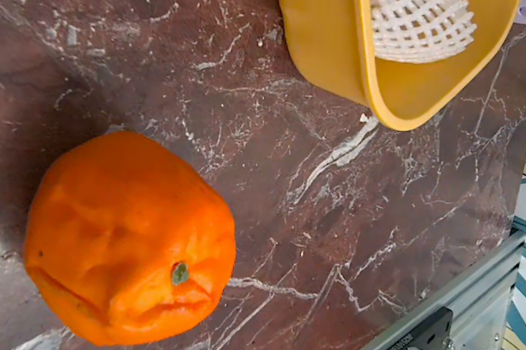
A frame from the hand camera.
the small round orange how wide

7.5 cm.

